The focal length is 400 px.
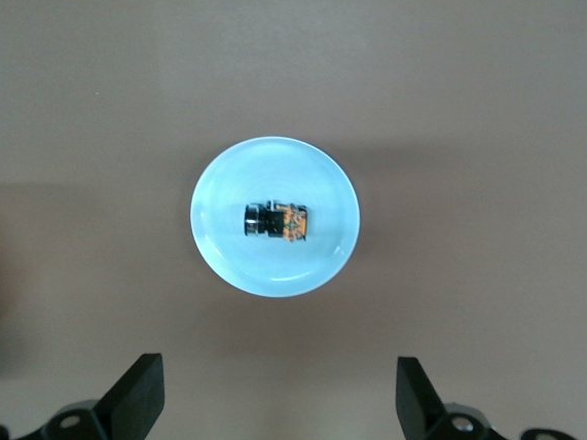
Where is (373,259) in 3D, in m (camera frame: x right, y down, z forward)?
(0.095, 0.047, 0.470)

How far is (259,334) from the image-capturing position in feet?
1.658

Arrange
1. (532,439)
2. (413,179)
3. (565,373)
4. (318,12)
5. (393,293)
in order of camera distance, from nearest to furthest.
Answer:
1. (532,439)
2. (318,12)
3. (413,179)
4. (393,293)
5. (565,373)

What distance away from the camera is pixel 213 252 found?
0.460 meters

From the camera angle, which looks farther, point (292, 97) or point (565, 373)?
point (565, 373)

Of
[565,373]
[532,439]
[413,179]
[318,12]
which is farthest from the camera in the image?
[565,373]

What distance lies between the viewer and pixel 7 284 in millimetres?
492

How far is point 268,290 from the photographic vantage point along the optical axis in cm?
47.1

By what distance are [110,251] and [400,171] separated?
1.142ft

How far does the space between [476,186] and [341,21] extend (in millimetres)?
230

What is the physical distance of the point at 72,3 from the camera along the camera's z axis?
395mm

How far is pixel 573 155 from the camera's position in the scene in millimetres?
426

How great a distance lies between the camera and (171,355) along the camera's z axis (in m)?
0.518

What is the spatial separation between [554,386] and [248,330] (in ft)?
1.384

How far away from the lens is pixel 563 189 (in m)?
0.438

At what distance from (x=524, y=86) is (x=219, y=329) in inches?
17.61

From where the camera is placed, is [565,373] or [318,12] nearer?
[318,12]

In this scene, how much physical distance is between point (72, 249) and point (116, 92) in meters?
0.192

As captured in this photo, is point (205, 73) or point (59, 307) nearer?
point (205, 73)

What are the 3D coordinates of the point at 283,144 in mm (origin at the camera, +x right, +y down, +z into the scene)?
(-11, -80, 423)

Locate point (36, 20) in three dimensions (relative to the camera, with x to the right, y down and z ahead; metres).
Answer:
(-0.253, -0.197, 0.400)

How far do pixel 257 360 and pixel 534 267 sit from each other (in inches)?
14.34

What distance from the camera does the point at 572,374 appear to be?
1.690 ft
